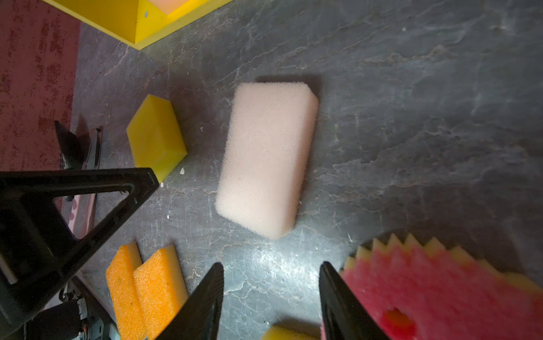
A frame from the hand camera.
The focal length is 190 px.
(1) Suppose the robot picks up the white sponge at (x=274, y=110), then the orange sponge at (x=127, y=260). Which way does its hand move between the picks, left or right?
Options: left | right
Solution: left
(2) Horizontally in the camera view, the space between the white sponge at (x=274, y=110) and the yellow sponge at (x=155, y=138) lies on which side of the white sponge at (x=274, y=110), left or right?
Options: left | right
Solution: left
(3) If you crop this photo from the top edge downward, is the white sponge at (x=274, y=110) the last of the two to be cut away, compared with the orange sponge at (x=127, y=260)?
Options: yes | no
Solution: no
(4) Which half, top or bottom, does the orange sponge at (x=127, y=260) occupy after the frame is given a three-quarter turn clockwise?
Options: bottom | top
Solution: bottom
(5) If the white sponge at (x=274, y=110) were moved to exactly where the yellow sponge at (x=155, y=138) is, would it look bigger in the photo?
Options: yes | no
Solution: no
